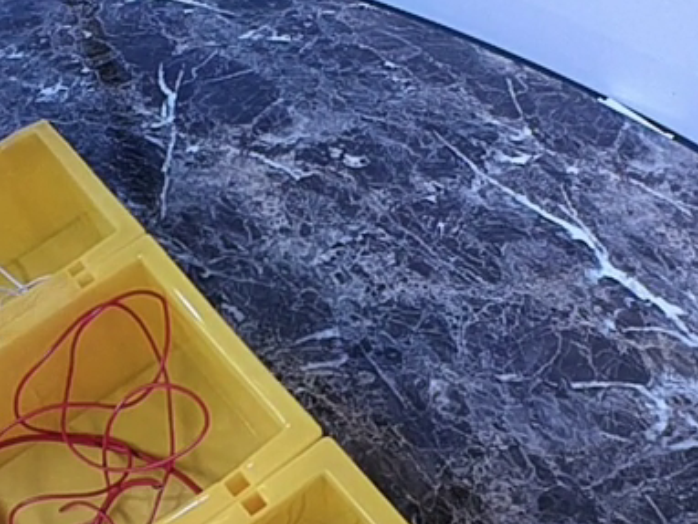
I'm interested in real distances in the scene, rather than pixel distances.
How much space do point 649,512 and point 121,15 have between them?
22.26 inches

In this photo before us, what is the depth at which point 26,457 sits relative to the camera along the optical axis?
270 mm

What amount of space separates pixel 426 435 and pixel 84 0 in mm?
531

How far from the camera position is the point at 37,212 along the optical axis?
338 millimetres

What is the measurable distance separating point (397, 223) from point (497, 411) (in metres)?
0.126

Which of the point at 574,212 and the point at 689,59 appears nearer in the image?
the point at 574,212

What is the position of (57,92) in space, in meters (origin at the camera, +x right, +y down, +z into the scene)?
(-0.234, -0.142, 0.461)

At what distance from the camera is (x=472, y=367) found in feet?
1.018

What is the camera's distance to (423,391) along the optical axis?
302 millimetres

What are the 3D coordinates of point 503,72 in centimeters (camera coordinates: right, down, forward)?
(12.1, -14.4, 45.8)

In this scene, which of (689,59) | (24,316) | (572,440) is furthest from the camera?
(689,59)

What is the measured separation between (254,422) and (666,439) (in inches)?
8.16

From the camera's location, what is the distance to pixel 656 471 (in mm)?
273

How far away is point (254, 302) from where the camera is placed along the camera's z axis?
1.096 ft

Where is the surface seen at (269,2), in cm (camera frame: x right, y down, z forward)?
(-6.5, -23.2, 52.6)

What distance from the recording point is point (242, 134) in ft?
1.366

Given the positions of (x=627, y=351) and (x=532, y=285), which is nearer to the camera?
(x=627, y=351)

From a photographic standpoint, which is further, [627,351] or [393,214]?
[393,214]

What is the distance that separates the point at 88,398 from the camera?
10.96 inches

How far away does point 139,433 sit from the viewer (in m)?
0.282

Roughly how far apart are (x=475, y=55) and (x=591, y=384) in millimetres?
278

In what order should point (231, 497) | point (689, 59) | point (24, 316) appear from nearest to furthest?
point (231, 497)
point (24, 316)
point (689, 59)

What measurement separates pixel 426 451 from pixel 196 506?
0.127 meters
